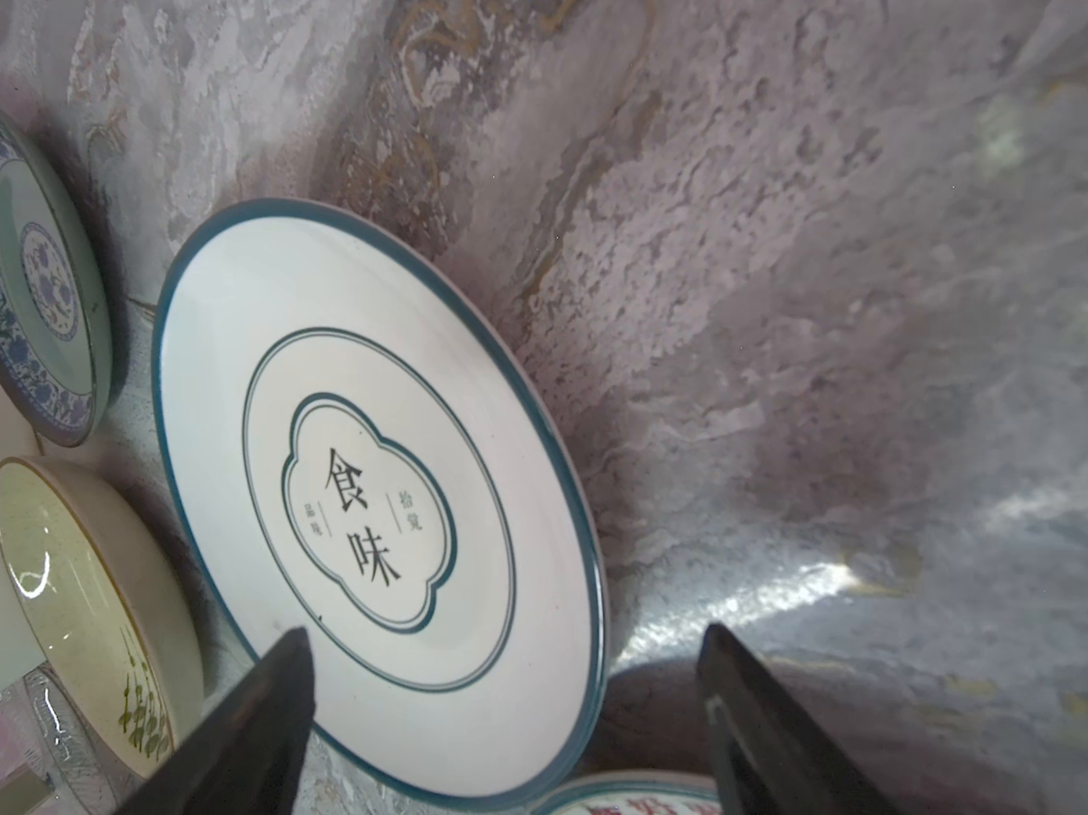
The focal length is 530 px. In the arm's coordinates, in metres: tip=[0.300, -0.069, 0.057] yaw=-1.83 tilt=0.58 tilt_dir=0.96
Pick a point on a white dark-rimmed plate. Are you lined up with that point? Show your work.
White dark-rimmed plate: at (651, 803)
Going straight down, the gripper lands at: (567, 560)
Gap right in the image ~ 0.023 m
Gap up in the image ~ -0.059 m
Image right, in the arm's axes = (cos(yaw), sin(yaw)) = (cos(-1.83), sin(-1.83)) = (-0.256, -0.967)
Image up, in the arm's axes = (-sin(yaw), cos(yaw)) = (0.967, -0.256)
Move = gap right * image right + gap up * image up = 0.023 * (-0.256, -0.967) + (-0.059) * (0.967, -0.256) = (-0.063, -0.007) m
Target = tip + move = (0.300, -0.069) + (-0.063, -0.007) = (0.237, -0.076) m
Distance to move = sqrt((-0.063)**2 + (-0.007)**2) = 0.063 m
Lined up (within 0.02 m)? 0.063 >= 0.02, so no
